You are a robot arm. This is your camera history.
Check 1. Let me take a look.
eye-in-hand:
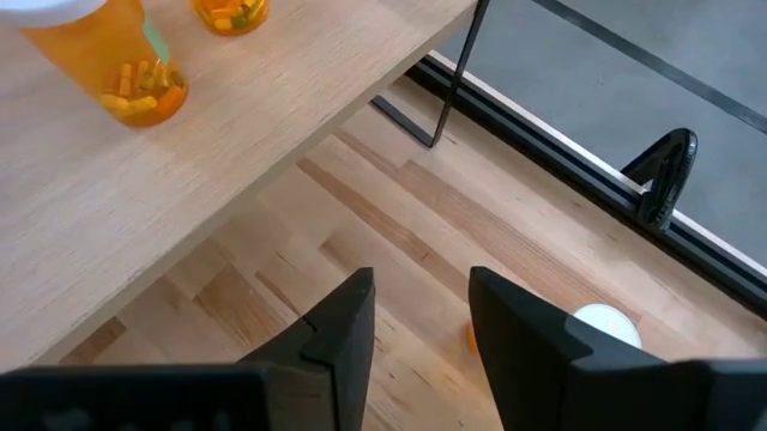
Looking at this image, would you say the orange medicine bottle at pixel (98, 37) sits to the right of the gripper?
no
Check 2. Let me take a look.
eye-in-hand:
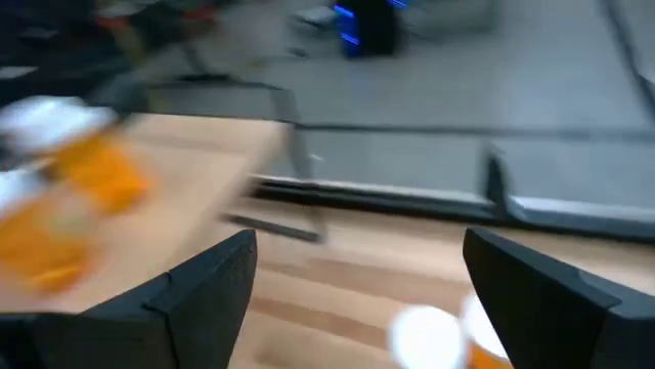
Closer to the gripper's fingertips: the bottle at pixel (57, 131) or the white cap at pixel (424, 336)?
the white cap
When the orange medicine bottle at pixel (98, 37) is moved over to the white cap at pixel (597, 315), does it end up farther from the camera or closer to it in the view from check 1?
farther
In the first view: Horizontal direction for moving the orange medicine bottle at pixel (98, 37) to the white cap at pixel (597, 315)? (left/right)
right
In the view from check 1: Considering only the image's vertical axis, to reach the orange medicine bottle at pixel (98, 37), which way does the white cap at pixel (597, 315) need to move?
up
